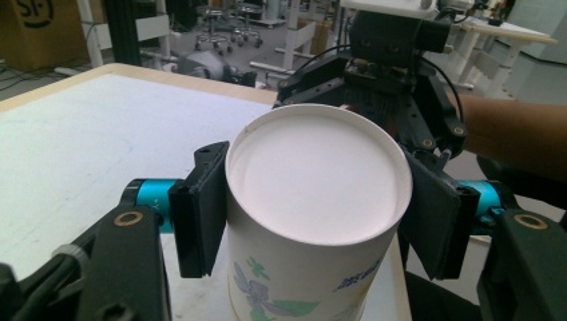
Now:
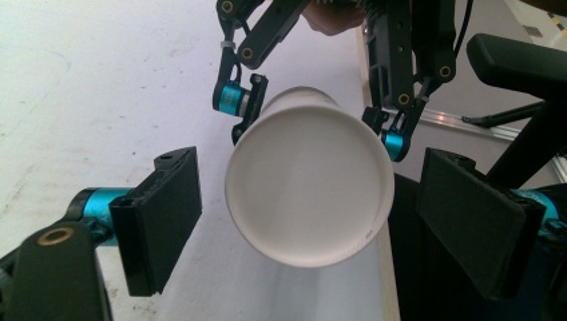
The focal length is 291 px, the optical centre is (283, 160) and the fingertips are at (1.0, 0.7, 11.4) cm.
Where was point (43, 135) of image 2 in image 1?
[99, 201]
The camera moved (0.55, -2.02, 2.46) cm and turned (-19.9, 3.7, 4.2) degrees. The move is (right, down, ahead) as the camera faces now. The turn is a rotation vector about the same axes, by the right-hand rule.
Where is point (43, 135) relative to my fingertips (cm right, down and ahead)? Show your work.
Match in image 1: (99, 201)
Lens distortion: small
Without the rotation = (99, 201) rotated by (19.9, -3.7, -4.2) degrees = (71, 113)
Shift in x = 71 − 43 = 28 px
Pixels from centre = 71 − 283 = -212 px
Depth = (focal length × move right − pixels from centre × move ahead) / shift = (291 × 0.55 − (-212) × 2.46) / 28 = (160.05 − (-521.52)) / 28 = 681.57 / 28 = 24.3 cm
Right of the camera ≈ -20.3 cm
Down from the camera ≈ -2.1 cm
From the fingertips = (right, down, depth) − fingertips = (-20.3, -2.1, 24.3) − (1.0, 0.7, 11.4) = (-21.3, -2.8, 12.9) cm
Is that point where the fingertips would close? no
